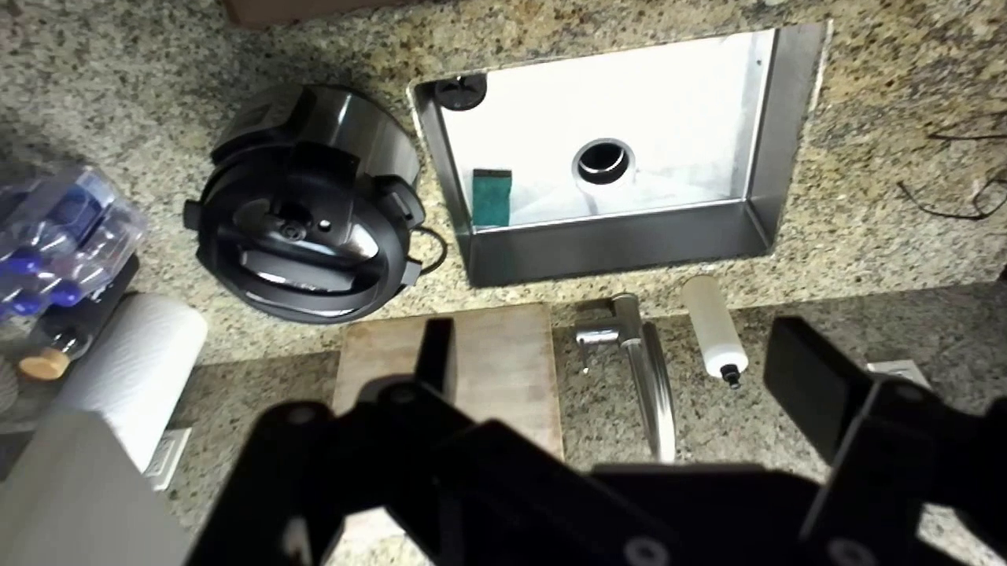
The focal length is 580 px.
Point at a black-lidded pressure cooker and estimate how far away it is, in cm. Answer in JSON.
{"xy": [306, 212], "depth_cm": 57.7}
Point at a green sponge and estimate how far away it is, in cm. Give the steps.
Position in the image: (492, 196)
Edge pixels: (472, 198), (510, 200)
Size in the image = sqrt((510 - 472)^2 + (200 - 198)^2) = 38 px
Real size ≈ 6.4 cm
Distance from the camera = focal length * real size / size in the image = 580 * 6.4 / 38 = 97.7 cm
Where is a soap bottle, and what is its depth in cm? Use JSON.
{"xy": [712, 327], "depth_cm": 94.4}
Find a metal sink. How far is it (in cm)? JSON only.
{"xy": [621, 244], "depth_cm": 98.6}
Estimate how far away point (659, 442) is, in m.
0.81
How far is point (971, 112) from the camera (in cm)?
77.5
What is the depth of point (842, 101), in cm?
75.8
